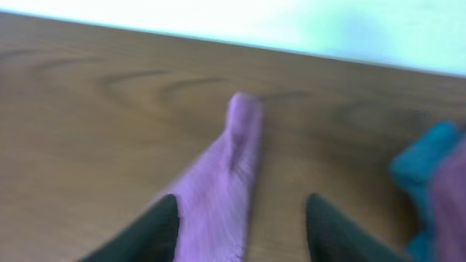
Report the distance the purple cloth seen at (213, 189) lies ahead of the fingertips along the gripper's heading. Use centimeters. 15.0 centimetres
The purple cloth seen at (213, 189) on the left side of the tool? yes
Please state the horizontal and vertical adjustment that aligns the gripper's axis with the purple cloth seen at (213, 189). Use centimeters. left by 3.0 centimetres; down by 11.2 centimetres
